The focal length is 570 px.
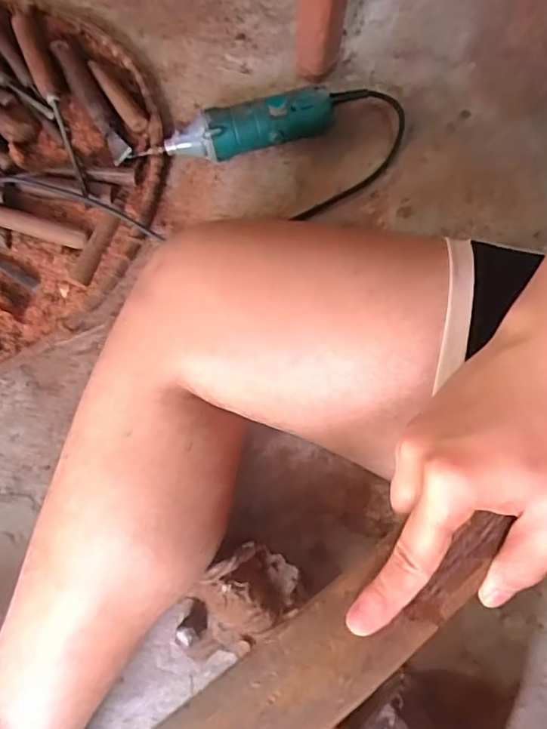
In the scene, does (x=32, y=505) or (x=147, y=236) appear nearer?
(x=32, y=505)

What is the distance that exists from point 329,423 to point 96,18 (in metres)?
0.551

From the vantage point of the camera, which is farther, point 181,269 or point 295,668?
point 181,269

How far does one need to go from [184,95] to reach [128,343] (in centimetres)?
37.7

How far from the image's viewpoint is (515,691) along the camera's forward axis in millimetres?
497

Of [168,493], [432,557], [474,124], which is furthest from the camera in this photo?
[474,124]

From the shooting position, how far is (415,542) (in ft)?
0.823

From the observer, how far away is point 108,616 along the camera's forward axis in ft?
1.292

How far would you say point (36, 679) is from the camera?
0.397m

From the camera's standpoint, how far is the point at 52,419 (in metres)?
0.561

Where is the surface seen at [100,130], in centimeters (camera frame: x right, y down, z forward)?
(-18.7, -25.4, 61.8)

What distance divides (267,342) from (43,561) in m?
0.219

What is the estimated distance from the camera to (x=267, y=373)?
15.32 inches

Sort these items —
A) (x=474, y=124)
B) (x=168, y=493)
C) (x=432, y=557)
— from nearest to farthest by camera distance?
(x=432, y=557) → (x=168, y=493) → (x=474, y=124)

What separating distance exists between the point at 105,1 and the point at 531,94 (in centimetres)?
50.1

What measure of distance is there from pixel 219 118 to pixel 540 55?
0.401m

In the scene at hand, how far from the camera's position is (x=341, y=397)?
39.1cm

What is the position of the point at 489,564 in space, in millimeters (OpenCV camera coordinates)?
(100, 93, 265)

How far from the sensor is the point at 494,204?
611mm

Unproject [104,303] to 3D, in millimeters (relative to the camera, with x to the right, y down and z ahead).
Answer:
(-174, -63, 588)

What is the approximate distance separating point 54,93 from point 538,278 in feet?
1.794

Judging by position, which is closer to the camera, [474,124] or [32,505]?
[32,505]

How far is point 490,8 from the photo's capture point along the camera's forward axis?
2.233ft
